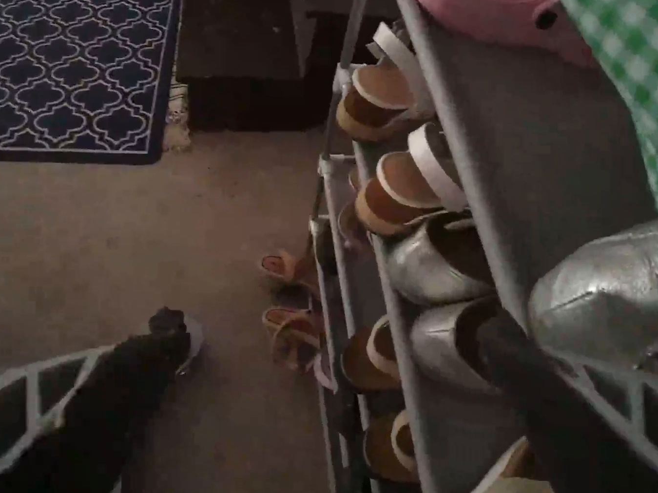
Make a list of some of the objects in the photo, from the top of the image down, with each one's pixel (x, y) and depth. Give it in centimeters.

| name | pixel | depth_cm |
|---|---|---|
| beige wedge sandal | [406, 188] | 39.1 |
| silver shoe | [444, 261] | 36.7 |
| silver shoe | [444, 343] | 35.2 |

